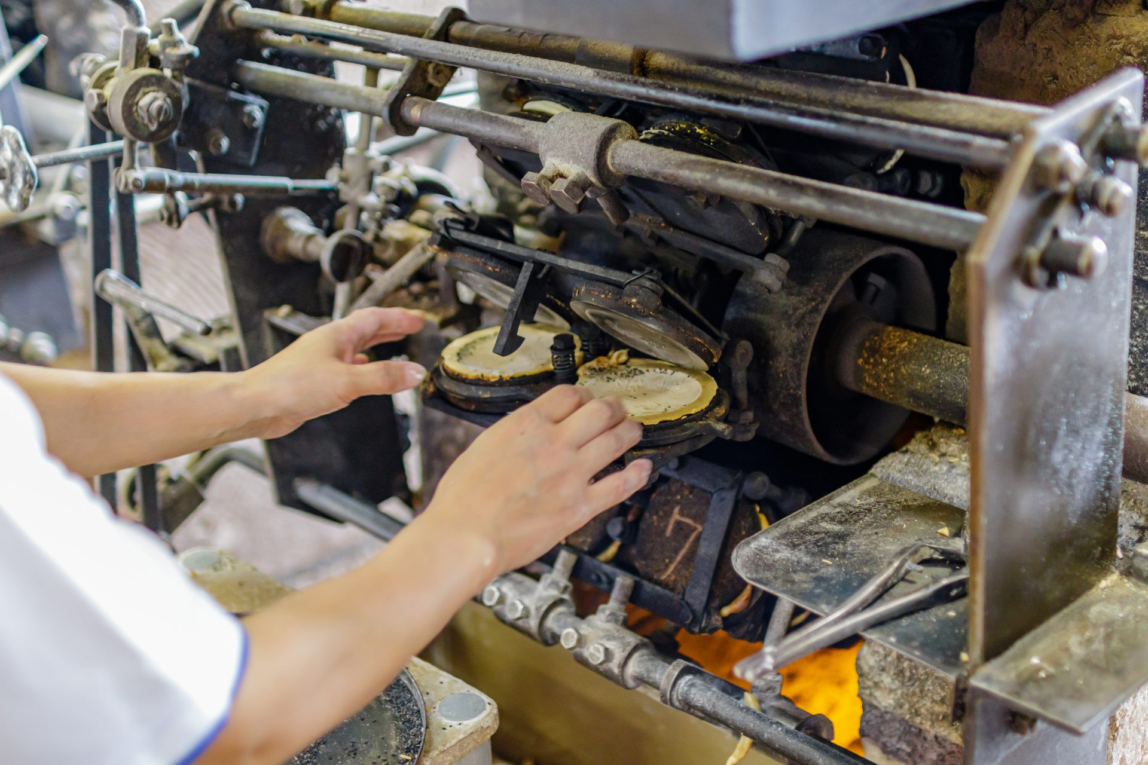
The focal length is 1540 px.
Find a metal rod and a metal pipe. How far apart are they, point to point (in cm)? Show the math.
Metal rod: pixel (657, 94), depth: about 130.9 cm
Metal pipe: pixel (651, 164), depth: about 131.3 cm
Offset across the image: about 5.9 cm
Depth offset = 131.3 - 130.9 = 0.4 cm
Total distance = sqrt(offset across the image^2 + depth offset^2) = sqrt(5.9^2 + 0.4^2) = 5.9 cm
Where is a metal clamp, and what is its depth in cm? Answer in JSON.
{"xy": [421, 76], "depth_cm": 162.0}
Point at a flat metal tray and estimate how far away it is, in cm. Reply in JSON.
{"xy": [858, 555], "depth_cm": 134.1}
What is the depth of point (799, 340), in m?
1.53
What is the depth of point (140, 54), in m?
1.80
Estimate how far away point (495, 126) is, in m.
1.47
